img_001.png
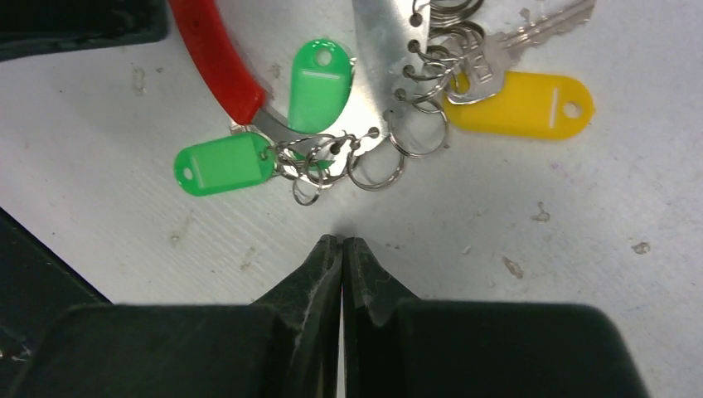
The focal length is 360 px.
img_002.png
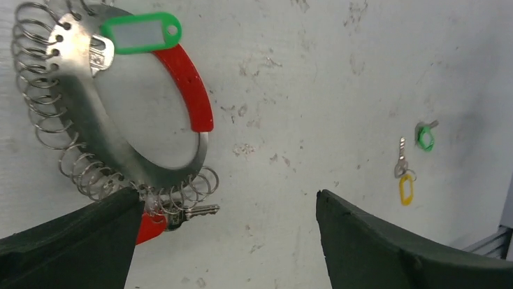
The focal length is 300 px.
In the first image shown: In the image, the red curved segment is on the left.
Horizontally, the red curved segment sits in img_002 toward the left.
